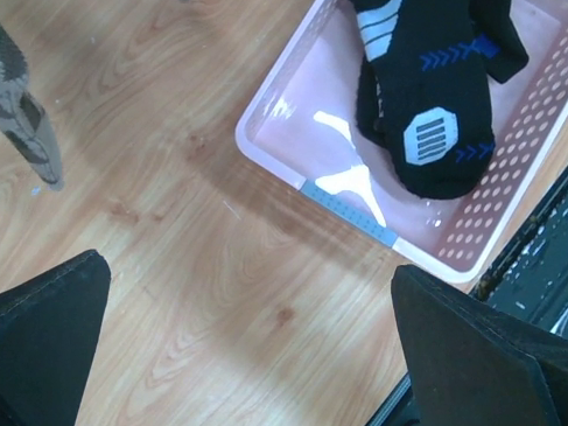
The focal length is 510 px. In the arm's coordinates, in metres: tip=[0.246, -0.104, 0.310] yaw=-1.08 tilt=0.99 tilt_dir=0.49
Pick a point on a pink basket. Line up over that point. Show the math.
Pink basket: at (299, 138)
Spot straight below the gripper: (246, 264)
Error right in the image ≈ 0.045 m
Error up in the image ≈ 0.114 m
Image right, in the arm's axes = (cos(yaw), sin(yaw)) = (cos(-1.08), sin(-1.08)) = (0.471, -0.882)
Image up, in the arm's axes = (-sin(yaw), cos(yaw)) = (0.882, 0.471)
Move = error right × image right + error up × image up = 0.045 × (0.471, -0.882) + 0.114 × (0.882, 0.471) = (0.122, 0.014) m
New position = tip + move = (0.246, -0.104) + (0.122, 0.014) = (0.368, -0.090) m
Length of the move = √(0.122² + 0.014²) = 0.123 m
Lined up to begin with (within 0.02 m)? 0.123 ≥ 0.02, so no
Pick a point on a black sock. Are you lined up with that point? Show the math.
Black sock: at (426, 50)
Spot straight below the gripper: (246, 264)
Error right in the image ≈ 0.141 m
Error up in the image ≈ 0.173 m
Image right, in the arm's axes = (cos(yaw), sin(yaw)) = (cos(-1.08), sin(-1.08)) = (0.471, -0.882)
Image up, in the arm's axes = (-sin(yaw), cos(yaw)) = (0.882, 0.471)
Move = error right × image right + error up × image up = 0.141 × (0.471, -0.882) + 0.173 × (0.882, 0.471) = (0.219, -0.043) m
New position = tip + move = (0.246, -0.104) + (0.219, -0.043) = (0.465, -0.147) m
Length of the move = √(0.219² + (-0.043)²) = 0.223 m
Lined up (within 0.02 m)? 0.223 ≥ 0.02, so no
